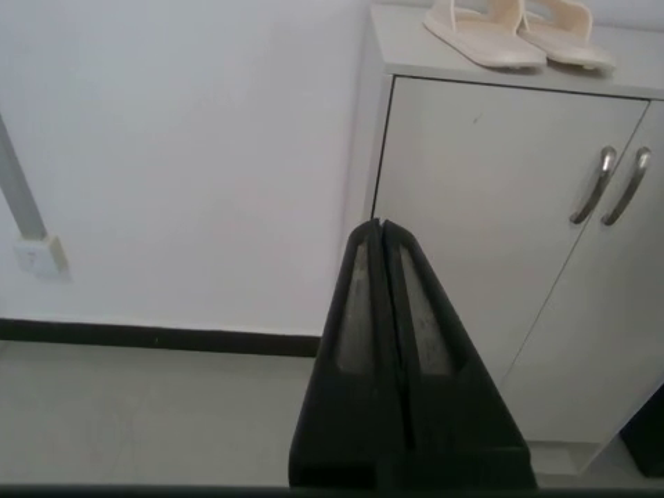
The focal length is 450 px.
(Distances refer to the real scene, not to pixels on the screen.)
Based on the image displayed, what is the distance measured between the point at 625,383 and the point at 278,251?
0.70 m

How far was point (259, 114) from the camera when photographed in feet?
2.54

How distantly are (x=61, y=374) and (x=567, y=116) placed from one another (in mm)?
1128

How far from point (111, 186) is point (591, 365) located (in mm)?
914

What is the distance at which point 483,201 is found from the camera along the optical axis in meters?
0.53

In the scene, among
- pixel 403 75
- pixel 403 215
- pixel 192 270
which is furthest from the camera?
pixel 192 270

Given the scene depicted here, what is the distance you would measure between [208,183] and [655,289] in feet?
2.48

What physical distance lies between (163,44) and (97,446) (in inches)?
31.49

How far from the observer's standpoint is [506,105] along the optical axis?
0.46m

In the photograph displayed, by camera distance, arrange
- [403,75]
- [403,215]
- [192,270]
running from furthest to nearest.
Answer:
1. [192,270]
2. [403,215]
3. [403,75]

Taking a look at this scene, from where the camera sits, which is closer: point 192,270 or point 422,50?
point 422,50

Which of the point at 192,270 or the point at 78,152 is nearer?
the point at 78,152

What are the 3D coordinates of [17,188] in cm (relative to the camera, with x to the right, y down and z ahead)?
(-58.3, -11.1, 83.7)

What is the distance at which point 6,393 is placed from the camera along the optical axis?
0.99 m

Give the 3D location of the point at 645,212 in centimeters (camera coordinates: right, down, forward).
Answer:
(39.1, -4.6, 54.2)

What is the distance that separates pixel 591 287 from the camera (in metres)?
0.62

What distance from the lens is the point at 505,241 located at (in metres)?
0.56

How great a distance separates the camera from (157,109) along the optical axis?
769 millimetres

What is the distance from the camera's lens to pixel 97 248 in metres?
0.94

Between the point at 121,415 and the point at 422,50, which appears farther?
the point at 121,415

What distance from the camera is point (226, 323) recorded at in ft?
3.52

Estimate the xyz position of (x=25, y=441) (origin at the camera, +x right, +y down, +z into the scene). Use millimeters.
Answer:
(-634, 399, 925)

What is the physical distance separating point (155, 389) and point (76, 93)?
64.8 centimetres
